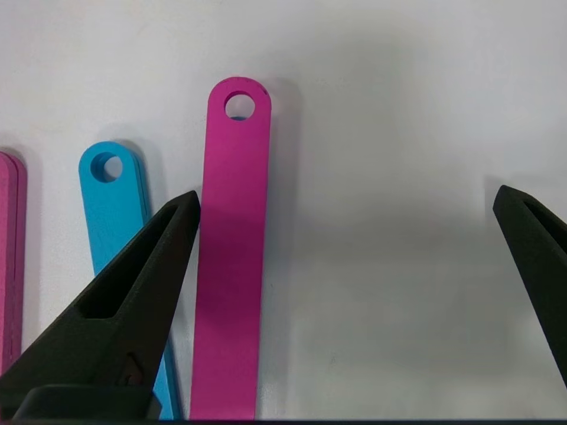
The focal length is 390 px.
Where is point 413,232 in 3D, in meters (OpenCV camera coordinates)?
(0.045, 0.007, 0.129)

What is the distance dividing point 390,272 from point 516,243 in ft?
0.133

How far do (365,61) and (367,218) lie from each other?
0.182 feet

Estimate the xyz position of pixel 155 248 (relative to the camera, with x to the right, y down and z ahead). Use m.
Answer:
(-0.032, 0.009, 0.100)

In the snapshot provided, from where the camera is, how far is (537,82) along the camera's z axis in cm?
13.0

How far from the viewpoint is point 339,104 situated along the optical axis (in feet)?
0.438

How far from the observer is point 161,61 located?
0.451 ft

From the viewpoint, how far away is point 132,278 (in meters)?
0.097

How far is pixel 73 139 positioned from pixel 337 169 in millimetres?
91

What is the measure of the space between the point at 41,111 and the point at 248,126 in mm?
75

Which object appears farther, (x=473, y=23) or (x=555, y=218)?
(x=473, y=23)

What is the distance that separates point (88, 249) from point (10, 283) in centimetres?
2.5

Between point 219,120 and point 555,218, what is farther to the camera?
point 219,120

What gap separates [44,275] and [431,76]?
5.88 inches

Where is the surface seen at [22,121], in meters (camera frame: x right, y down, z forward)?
(-0.088, -0.031, 0.139)

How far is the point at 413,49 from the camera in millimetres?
133

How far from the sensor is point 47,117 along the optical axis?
0.454 ft

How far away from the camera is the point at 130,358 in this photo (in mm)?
82

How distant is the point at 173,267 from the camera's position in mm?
107

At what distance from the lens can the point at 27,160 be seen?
0.138 meters
